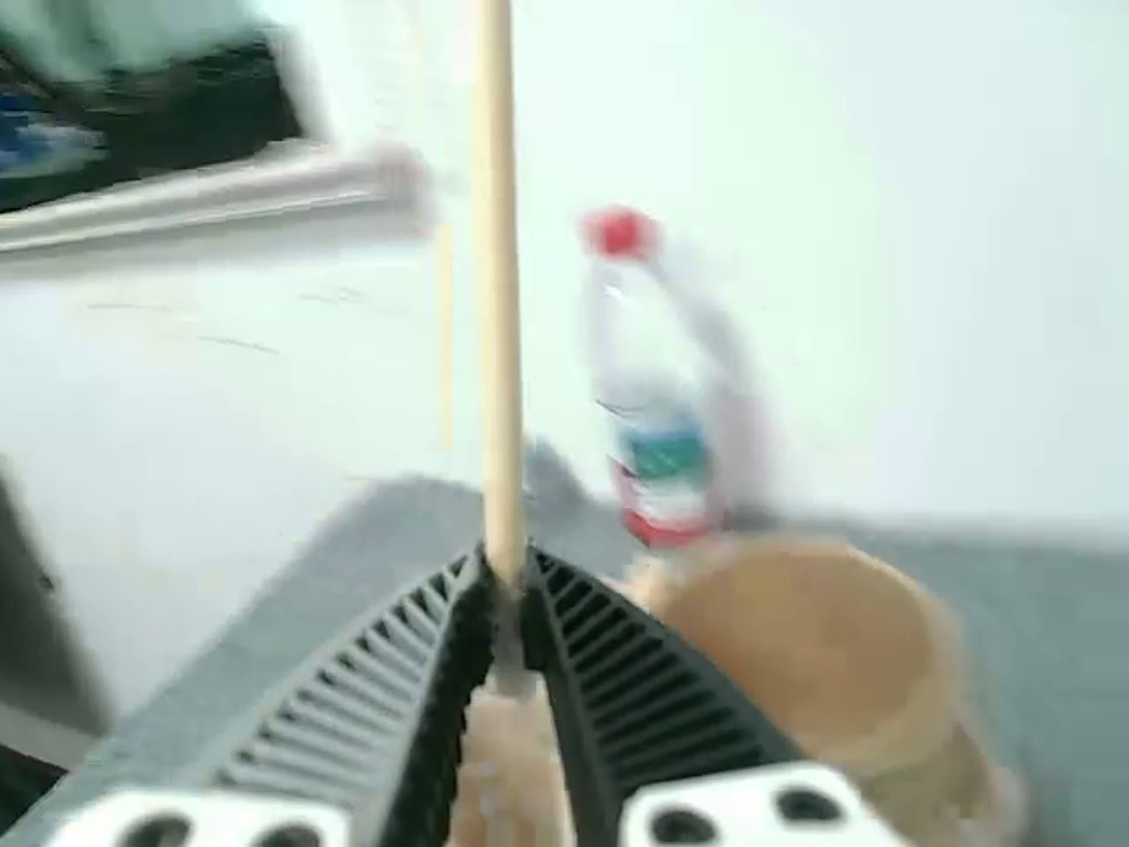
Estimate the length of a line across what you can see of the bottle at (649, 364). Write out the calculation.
Real size ≈ 19.9 cm
Endpoints: (638, 212), (664, 548)
Size in the image = √((664 - 638)² + (548 - 212)²) = 337 px
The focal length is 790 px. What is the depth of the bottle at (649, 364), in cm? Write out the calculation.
Distance from the camera = focal length × real size / size in the image = 790 × 19.9 / 337 = 46.6 cm
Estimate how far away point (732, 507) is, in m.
0.549
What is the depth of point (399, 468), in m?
0.670
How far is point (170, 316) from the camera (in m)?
0.680
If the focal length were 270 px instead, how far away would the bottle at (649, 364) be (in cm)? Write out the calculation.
Distance from the camera = focal length × real size / size in the image = 270 × 19.9 / 337 = 15.9 cm
